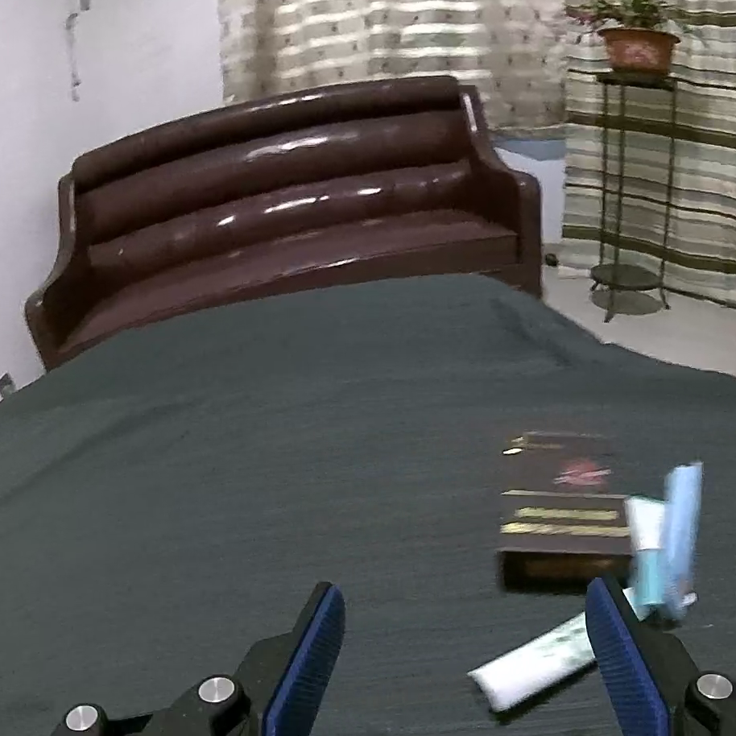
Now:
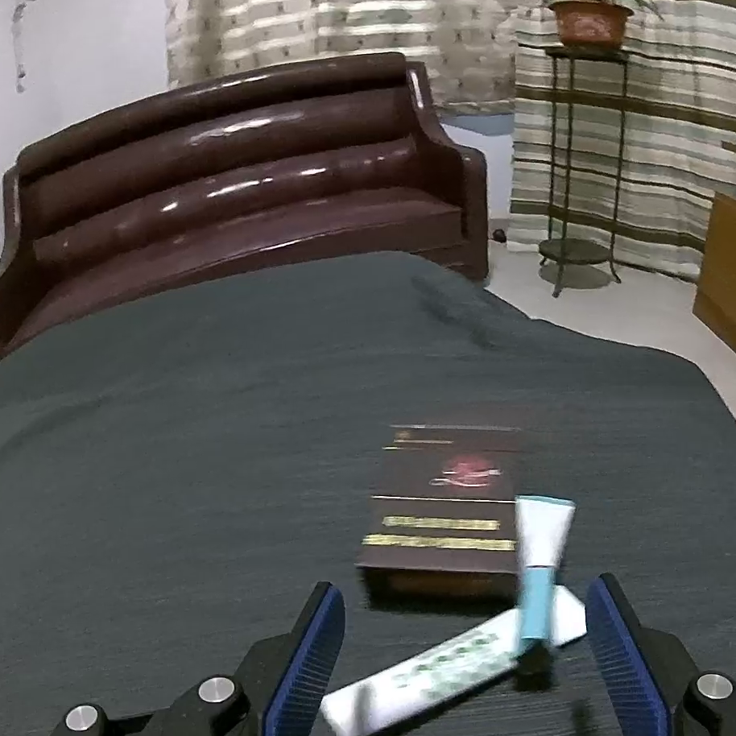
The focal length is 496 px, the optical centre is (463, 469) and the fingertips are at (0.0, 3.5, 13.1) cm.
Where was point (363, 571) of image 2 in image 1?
[504, 555]
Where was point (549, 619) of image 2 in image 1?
[664, 592]
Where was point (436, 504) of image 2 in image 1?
[561, 498]
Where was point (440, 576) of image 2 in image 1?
[570, 558]
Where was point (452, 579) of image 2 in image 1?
[579, 561]
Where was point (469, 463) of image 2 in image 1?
[583, 464]
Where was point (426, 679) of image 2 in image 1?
[566, 648]
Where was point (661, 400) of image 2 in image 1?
[730, 418]
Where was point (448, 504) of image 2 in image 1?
[571, 498]
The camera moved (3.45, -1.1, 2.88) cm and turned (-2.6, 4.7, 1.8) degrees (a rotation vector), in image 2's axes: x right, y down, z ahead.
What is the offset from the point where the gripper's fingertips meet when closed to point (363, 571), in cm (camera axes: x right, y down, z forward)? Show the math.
In image 1: (504, 555)
Lens distortion: small
Without the rotation = (504, 555) rotated by (2.6, -4.7, -1.8) degrees = (465, 531)
Parallax in x = 465 - 363 = 102 px
Pixels from centre = 465 - 463 = 2 px
Depth = (focal length × move right - pixels from centre × move ahead) / parallax = (496 × 3.45 - 2 × 2.88) / 102 = (1711.2 - 5.76) / 102 = 1705.44 / 102 = 16.7 cm
Right of the camera = (x - centre x) × depth / focal length = (363 - 463) × 16.7 / 496 = -3.4 cm
Down from the camera = (y - centre y) × depth / focal length = (571 - 469) × 16.7 / 496 = 3.4 cm
Offset = (right, down, depth) - fingertips = (-3.4, 3.4, 16.7) - (0.0, 3.5, 13.1) = (-3.4, -0.1, 3.6) cm
Between the fingers? no
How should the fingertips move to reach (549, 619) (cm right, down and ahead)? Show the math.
In image 1: (664, 592)
Lens distortion: too large to triangulate
Depth ≈ 14.7 cm
Right of the camera ≈ 2.7 cm
Down from the camera ≈ 4.7 cm
Offset = (right, down, depth) - fingertips = (2.7, 4.7, 14.7) - (0.0, 3.5, 13.1) = (2.7, 1.2, 1.6) cm
Between the fingers? maybe
